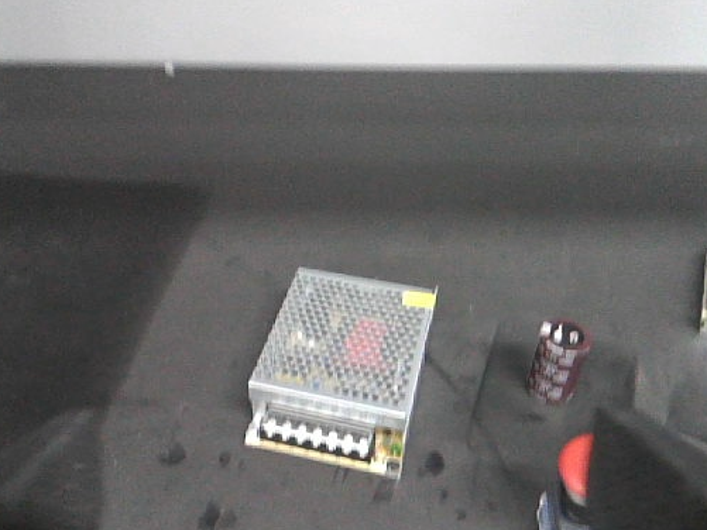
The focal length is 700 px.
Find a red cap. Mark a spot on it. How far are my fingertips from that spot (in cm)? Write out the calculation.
Where the fingertips would meet: at (347, 454), depth ~ 12.0 cm
Red cap: at (576, 454), depth ~ 33.8 cm
Forward = object depth - fingertip depth = 33.8 - 12.0 = 21.8 cm
Right of the fingertips ~ 11.1 cm
Down from the fingertips ~ 5.4 cm
Distance = sqrt(forward**2 + right**2 + down**2) = sqrt(21.8**2 + 11.1**2 + 5.4**2) = 25.1 cm
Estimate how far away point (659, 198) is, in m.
0.624
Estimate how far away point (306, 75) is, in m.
0.796
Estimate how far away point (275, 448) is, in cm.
42.2
